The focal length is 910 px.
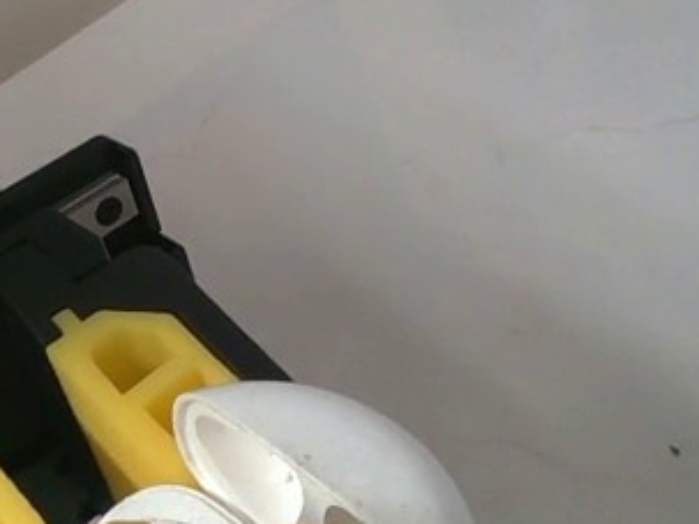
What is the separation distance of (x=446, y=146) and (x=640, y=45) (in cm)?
9.6

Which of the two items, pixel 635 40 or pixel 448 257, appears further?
pixel 635 40

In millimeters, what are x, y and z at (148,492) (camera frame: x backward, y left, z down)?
(-117, 26, 30)

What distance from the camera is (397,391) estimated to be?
331 mm

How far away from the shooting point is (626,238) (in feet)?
1.14

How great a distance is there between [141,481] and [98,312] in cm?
2.9

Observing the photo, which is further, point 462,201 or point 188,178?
point 188,178

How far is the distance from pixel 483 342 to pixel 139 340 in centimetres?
21.3

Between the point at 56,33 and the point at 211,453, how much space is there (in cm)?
63.4

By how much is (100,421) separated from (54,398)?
0.02 metres

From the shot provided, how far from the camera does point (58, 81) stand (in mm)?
576

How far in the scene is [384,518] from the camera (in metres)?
0.10

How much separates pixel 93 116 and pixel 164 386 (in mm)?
431

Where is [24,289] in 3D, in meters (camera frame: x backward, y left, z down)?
(-0.143, 0.053, 0.005)

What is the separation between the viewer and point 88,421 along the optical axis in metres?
0.13

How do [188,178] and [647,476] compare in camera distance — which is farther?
[188,178]

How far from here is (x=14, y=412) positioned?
0.521ft

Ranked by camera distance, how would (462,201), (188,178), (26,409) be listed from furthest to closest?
(188,178)
(462,201)
(26,409)

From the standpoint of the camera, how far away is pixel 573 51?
432 millimetres

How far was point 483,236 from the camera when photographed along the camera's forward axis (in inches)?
14.58

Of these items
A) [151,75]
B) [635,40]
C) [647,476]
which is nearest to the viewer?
[647,476]

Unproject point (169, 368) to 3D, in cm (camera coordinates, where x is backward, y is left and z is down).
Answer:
(-13.4, 2.7, 1.6)

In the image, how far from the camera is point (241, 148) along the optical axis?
46.0 centimetres
